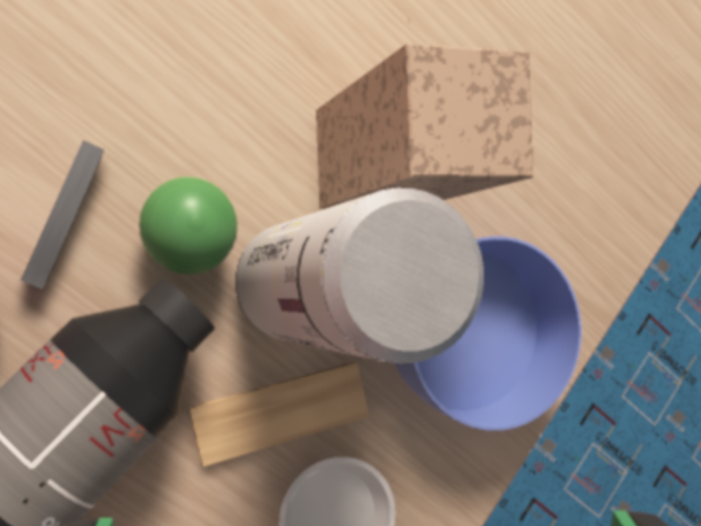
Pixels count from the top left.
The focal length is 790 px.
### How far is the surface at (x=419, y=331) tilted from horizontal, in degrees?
0

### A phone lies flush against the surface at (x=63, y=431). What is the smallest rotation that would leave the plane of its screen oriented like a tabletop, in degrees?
6

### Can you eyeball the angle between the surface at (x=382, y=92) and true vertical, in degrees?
0

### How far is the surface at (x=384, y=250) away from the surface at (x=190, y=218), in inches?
4

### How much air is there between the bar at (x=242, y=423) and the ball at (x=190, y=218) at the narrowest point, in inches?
2

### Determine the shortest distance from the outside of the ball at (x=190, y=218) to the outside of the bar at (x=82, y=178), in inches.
1

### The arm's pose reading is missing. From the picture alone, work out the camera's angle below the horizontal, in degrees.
70

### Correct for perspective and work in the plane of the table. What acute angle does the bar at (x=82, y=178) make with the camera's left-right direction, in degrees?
67

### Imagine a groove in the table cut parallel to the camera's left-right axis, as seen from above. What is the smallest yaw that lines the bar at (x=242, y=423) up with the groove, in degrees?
13

